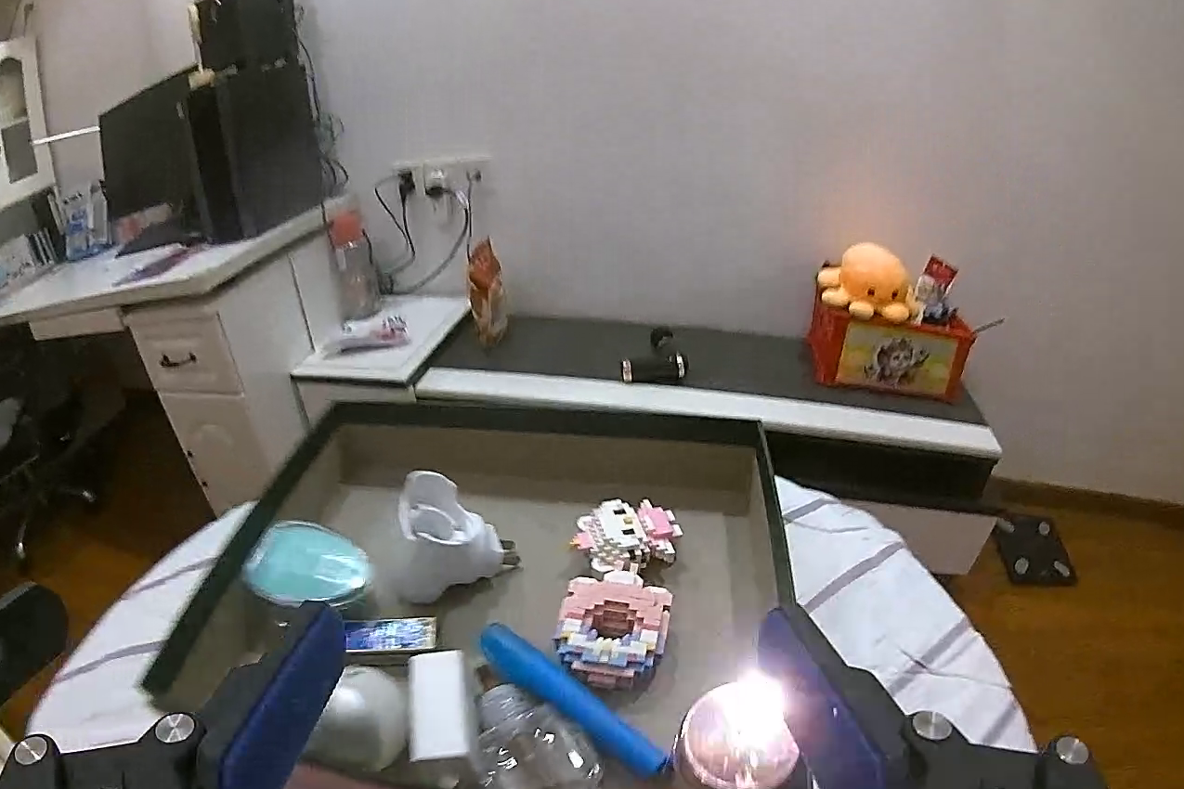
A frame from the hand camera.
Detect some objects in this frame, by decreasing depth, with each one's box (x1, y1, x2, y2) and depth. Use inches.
clear glass bottle: [330, 209, 380, 322]; 49.5 in
orange plush toy: [817, 242, 916, 324]; 35.9 in
teal oval container: [241, 521, 372, 620]; 11.0 in
blue cylindrical tube: [481, 623, 670, 777]; 9.4 in
white rectangular box: [409, 650, 477, 785]; 8.0 in

